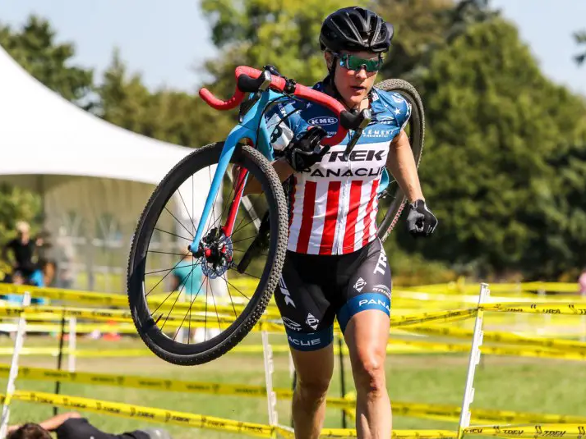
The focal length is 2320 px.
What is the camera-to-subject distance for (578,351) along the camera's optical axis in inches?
540

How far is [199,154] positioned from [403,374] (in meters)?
19.2

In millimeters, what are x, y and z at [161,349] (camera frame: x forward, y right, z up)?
(10899, -618, -615)

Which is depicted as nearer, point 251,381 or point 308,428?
point 308,428

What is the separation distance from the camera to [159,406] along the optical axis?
2192 centimetres

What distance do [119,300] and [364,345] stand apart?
5.59 meters

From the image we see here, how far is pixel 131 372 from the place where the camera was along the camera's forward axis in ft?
94.2

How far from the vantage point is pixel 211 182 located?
10649 millimetres

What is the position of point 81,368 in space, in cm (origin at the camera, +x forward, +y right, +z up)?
(2970, -271, -191)

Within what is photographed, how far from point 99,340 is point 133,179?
2.63 meters

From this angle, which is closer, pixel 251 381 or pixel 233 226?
pixel 233 226

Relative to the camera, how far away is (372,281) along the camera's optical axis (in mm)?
10867

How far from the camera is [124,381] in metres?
16.3

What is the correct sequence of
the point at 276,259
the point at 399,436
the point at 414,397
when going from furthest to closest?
the point at 414,397, the point at 399,436, the point at 276,259

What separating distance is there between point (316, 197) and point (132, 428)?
9006 millimetres

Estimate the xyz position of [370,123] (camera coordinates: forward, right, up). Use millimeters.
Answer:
(10781, 359, 447)

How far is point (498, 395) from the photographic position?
25390 millimetres

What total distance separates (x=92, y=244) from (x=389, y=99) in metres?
35.2

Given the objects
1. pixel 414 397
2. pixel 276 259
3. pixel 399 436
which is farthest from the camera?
pixel 414 397

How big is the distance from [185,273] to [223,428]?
1938 centimetres

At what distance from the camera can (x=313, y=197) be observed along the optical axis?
1087cm

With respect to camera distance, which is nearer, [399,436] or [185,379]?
[399,436]

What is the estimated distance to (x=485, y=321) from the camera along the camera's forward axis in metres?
48.0
